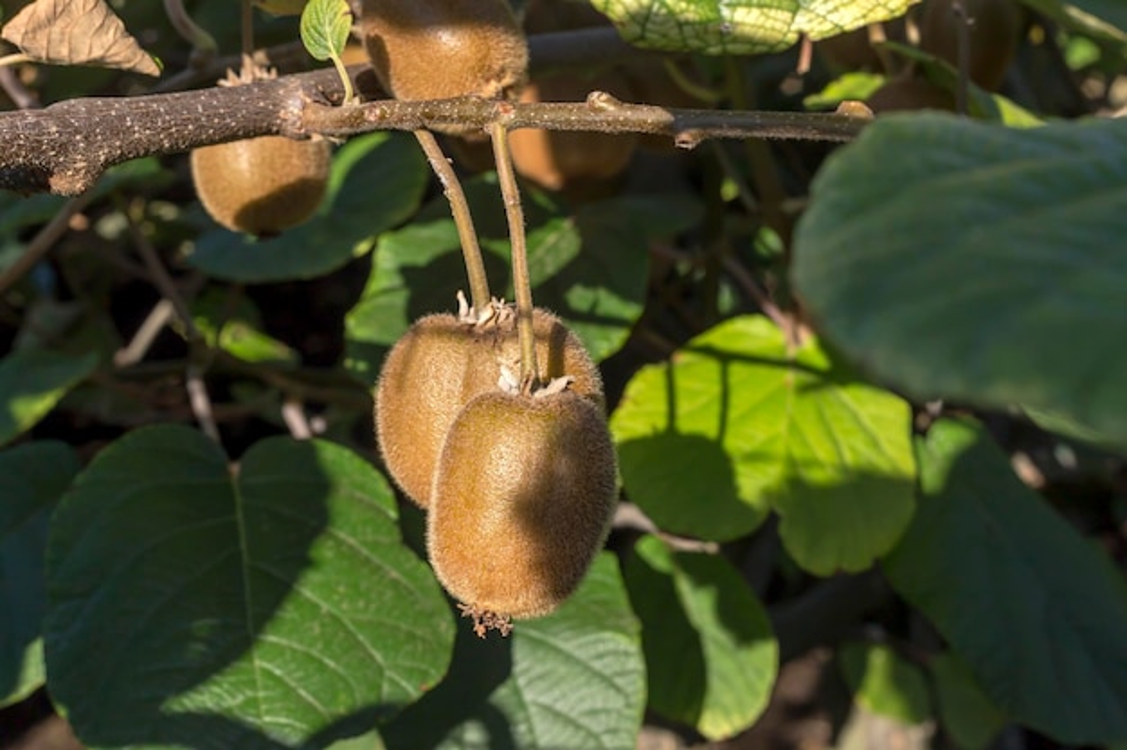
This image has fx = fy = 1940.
In this image, the depth of the hanging kiwi fruit seen at (521, 502) is roughly 0.49 m.
Along its longest axis, the brown kiwi stem seen at (517, 256) measures 0.07 m.
In the depth comparison of the brown kiwi stem seen at (517, 256) and the green leaf seen at (769, 446), the closer one is the brown kiwi stem.
